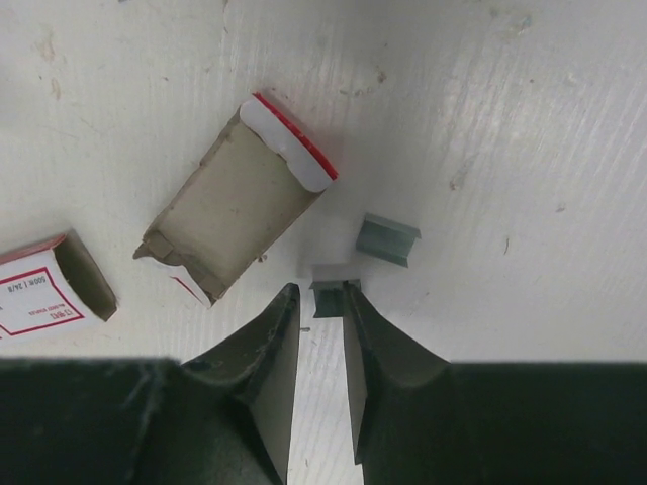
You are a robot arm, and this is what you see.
Q: How far apart, point to point, are the staples at (330, 284) and the flat red-and-white box at (40, 294)? [cm]
A: About 12cm
Q: Could you estimate how far the staples is from the camera? [cm]
A: About 16cm
Q: Looking at the grey-brown sleeve, how wide is it? [cm]
A: About 4cm
Q: What is the distance between the table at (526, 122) and the grey-brown sleeve at (239, 208), measured point to point? [cm]
A: About 10cm
Q: The grey-brown sleeve or the table, which one's closer?
A: The table
